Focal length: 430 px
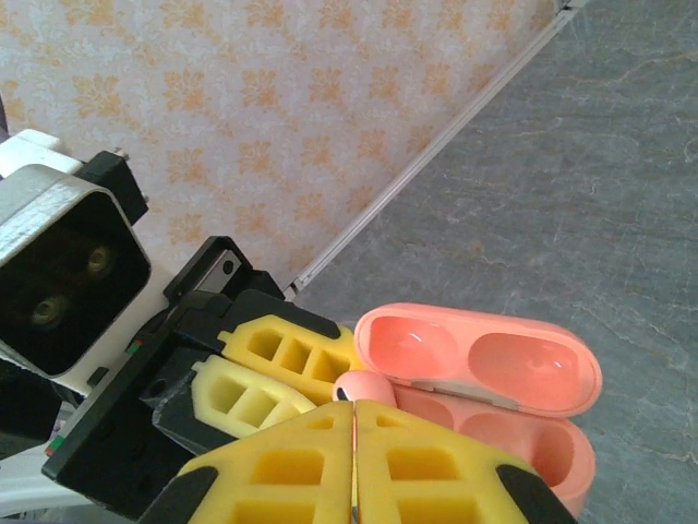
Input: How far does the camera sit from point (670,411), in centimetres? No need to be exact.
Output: 33 centimetres or so.
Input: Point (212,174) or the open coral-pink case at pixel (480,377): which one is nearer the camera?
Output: The nearer one is the open coral-pink case at pixel (480,377).
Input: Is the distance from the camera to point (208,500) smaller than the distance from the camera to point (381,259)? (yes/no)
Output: yes
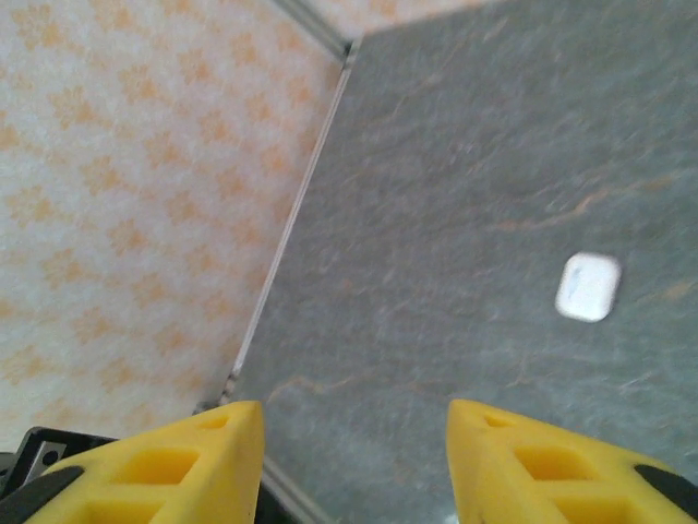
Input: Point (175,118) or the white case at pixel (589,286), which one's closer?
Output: Going with the white case at pixel (589,286).
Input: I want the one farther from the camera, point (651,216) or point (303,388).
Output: Farther: point (303,388)
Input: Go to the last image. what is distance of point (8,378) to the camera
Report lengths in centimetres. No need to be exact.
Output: Estimated at 58 centimetres.
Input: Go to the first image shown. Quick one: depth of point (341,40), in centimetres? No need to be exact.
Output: It's 58 centimetres away.
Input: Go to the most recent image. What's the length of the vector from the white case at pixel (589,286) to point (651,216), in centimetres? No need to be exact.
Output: Roughly 8 centimetres.
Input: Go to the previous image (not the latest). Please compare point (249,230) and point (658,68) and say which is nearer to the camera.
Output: It's point (658,68).
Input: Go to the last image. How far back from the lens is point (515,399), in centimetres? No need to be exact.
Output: 41 centimetres, roughly.
